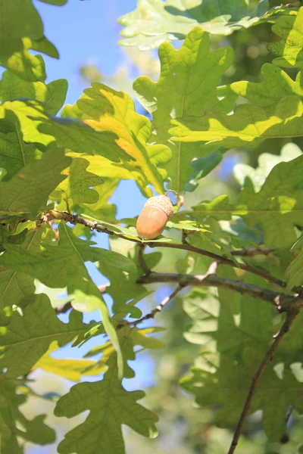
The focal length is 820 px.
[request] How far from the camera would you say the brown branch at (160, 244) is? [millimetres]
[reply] Looking through the camera, the brown branch at (160, 244) is about 450 mm away.
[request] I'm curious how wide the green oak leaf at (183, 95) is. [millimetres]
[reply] A grasp on the green oak leaf at (183, 95) requires a jaw opening of about 60 mm.
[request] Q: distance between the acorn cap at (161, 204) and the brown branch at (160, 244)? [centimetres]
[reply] A string stretched from the acorn cap at (161, 204) to the brown branch at (160, 244) would measure 2.3 cm.
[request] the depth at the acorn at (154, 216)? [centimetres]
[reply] From where the picture was taken, the acorn at (154, 216) is about 44.7 cm away.
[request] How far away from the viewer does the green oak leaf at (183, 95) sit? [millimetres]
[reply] The depth of the green oak leaf at (183, 95) is 491 mm.
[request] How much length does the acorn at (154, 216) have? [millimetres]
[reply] The longest measurement of the acorn at (154, 216) is around 30 mm.
